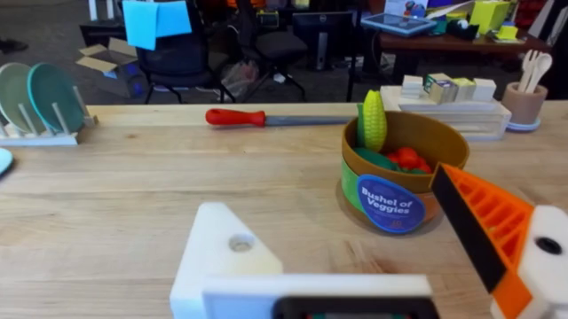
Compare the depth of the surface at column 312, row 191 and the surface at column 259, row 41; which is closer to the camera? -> The surface at column 312, row 191.
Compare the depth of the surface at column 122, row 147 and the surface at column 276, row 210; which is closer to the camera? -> The surface at column 276, row 210.
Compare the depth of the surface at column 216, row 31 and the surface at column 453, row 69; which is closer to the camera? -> The surface at column 216, row 31.
